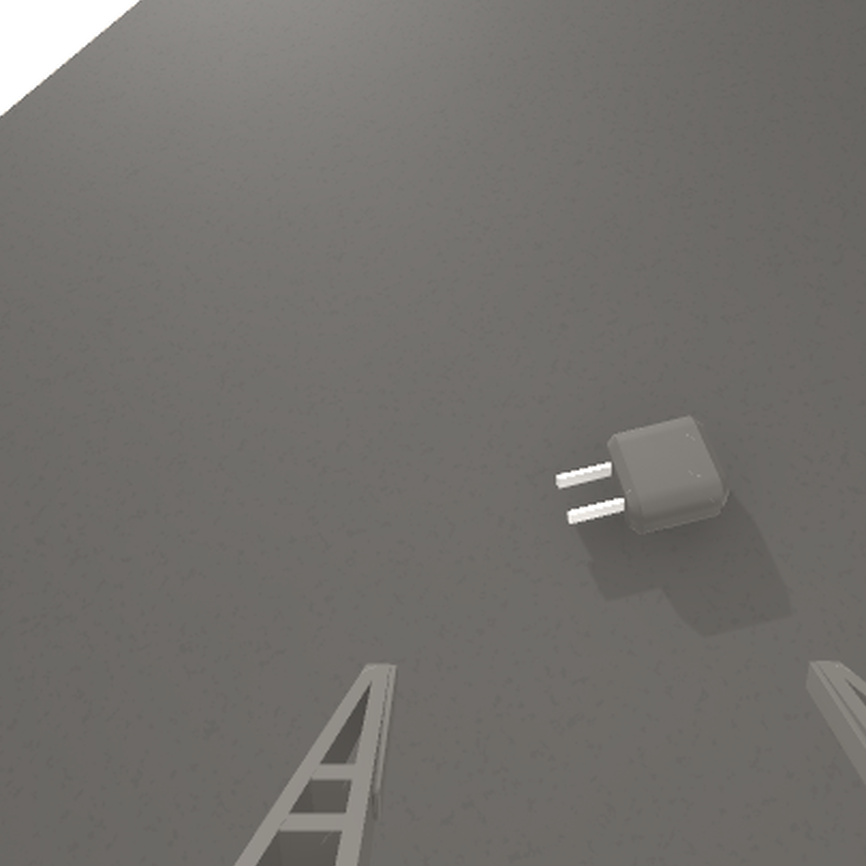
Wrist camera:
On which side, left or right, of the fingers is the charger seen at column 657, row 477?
right
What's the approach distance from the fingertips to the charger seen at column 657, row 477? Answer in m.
0.08 m
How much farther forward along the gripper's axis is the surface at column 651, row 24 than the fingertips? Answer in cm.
30 cm
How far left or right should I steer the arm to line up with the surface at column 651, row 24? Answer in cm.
right by 7 cm
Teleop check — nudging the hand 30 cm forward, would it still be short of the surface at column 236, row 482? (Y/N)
N
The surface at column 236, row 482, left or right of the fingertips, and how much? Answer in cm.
left by 11 cm
